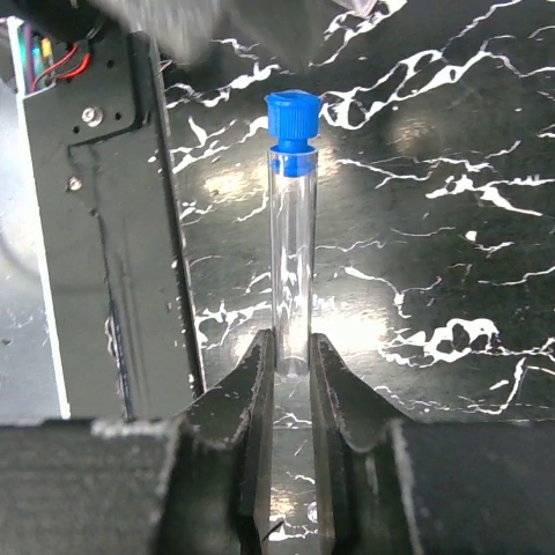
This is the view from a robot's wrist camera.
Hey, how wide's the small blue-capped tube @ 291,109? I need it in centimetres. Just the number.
1.2

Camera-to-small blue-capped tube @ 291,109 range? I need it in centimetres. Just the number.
10.4

